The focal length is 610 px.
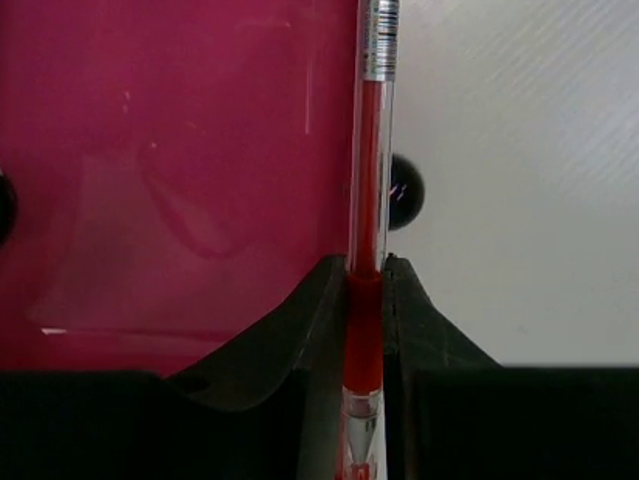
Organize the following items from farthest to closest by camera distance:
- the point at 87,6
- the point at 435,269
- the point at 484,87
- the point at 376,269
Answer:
the point at 435,269, the point at 484,87, the point at 87,6, the point at 376,269

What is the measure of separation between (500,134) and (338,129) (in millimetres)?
69

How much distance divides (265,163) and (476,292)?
109 millimetres

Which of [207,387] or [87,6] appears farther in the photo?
[87,6]

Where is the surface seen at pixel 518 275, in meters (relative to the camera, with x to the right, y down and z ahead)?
(0.089, 0.016, 0.265)

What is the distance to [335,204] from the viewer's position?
0.246 m

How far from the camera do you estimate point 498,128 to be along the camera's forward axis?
0.245 meters

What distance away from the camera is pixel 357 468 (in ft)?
0.494

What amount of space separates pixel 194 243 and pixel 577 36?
17.6 cm

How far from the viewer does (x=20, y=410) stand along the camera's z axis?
0.035 m

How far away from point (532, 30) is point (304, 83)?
0.313 feet

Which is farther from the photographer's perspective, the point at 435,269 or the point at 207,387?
the point at 435,269

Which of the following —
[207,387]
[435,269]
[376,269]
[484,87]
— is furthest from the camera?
[435,269]

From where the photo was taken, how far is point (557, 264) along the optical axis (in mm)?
264

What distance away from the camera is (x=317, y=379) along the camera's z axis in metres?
0.097

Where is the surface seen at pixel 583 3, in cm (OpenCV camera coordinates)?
(10.8, -9.6, 23.1)

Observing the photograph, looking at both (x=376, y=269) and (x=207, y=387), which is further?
(x=376, y=269)

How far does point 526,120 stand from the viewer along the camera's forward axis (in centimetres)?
24.5

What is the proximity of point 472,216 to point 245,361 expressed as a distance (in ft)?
0.616

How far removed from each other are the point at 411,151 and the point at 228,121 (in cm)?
7.4

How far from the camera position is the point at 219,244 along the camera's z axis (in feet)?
0.810

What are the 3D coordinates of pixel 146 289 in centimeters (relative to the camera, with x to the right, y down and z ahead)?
(-6.7, 1.9, 24.8)

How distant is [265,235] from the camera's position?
24.8 centimetres
